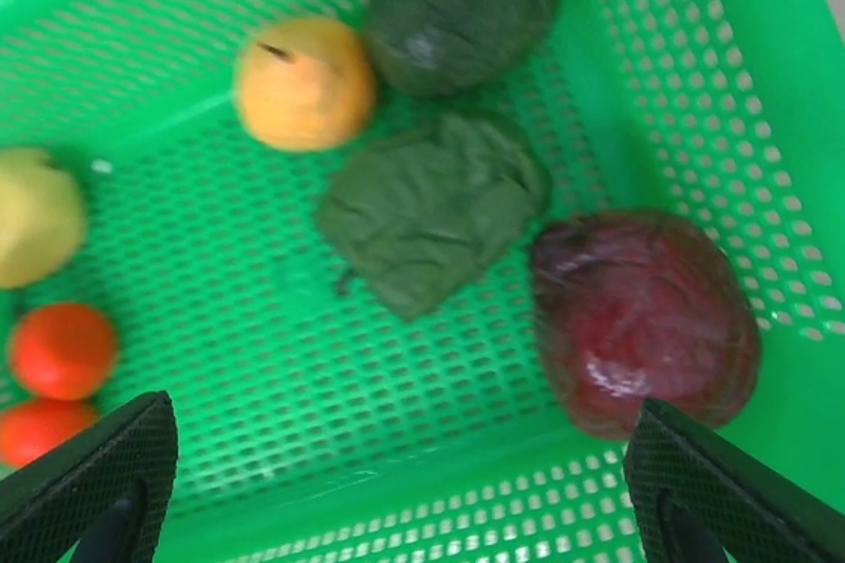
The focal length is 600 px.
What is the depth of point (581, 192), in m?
0.246
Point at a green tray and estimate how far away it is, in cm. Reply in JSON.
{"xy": [764, 65], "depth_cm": 15.7}
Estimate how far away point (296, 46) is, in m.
0.210
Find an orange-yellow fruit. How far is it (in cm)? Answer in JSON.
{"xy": [304, 80], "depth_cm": 20.8}
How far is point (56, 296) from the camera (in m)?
0.295
